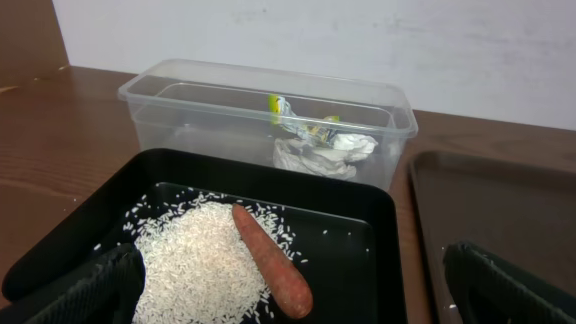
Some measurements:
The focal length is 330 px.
**How far would the fingers have to move in a straight line to touch the large dark brown serving tray located at (531, 212)?**
It's 39.8 centimeters.

**Sideways adjustment for the black tray located at (351, 273)?**
5.2 centimeters to the right or so.

**How far into the scene is the black tray located at (351, 273), counting from the camera?**
That's 28.4 centimeters.

